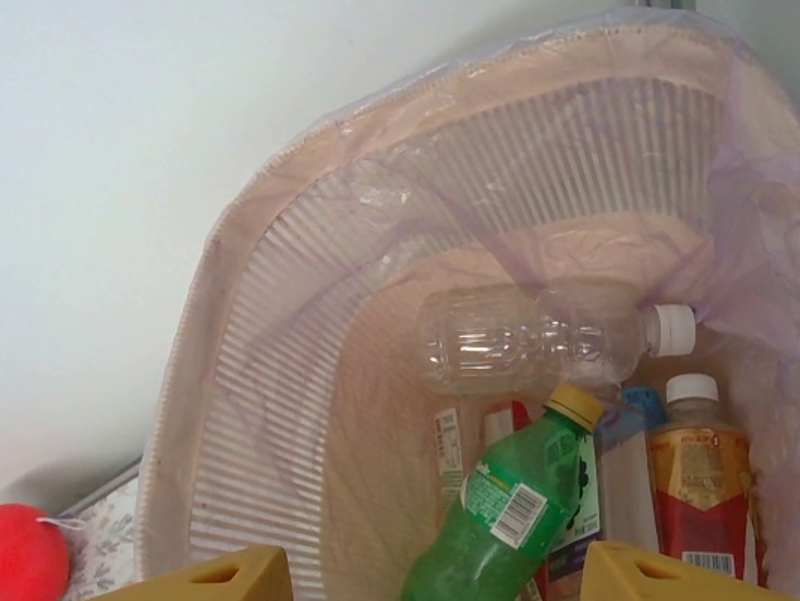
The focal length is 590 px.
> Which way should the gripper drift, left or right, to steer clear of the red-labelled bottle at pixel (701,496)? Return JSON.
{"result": "left"}
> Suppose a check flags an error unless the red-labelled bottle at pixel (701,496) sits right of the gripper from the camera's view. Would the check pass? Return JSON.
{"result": "yes"}
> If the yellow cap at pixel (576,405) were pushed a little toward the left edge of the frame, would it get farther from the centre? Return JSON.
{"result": "no"}
